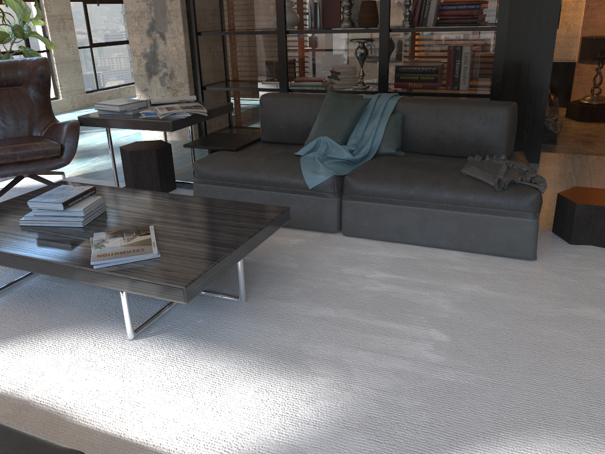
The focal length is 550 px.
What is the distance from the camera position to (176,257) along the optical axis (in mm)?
2182

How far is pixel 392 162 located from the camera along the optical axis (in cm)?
313

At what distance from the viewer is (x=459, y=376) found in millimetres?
1924

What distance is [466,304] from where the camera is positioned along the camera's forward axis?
2.39 metres

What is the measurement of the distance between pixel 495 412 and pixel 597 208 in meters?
1.55

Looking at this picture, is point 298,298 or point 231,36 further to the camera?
point 231,36

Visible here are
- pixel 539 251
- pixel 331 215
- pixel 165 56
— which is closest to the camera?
pixel 539 251

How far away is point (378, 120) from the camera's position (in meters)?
3.32

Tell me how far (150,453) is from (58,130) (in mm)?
2900

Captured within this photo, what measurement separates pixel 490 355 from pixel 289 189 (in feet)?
5.09

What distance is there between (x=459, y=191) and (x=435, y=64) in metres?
2.48

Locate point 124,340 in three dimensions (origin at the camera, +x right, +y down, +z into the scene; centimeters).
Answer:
(-71, 45, 220)

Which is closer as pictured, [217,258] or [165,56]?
[217,258]

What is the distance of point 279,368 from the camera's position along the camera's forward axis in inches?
78.8

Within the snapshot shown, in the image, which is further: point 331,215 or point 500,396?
point 331,215

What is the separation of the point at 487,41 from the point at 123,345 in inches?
163

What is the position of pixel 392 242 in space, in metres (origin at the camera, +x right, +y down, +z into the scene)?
(0.50, 0.08, 3.03)

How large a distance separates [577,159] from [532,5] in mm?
1299

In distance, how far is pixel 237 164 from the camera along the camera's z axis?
11.0 feet

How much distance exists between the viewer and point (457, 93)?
4569 mm

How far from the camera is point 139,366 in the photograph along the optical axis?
2032mm

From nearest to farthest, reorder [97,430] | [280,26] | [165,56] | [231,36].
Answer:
[97,430] → [280,26] → [165,56] → [231,36]

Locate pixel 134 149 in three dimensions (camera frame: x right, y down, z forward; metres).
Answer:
(-1.17, -0.54, 3.82)
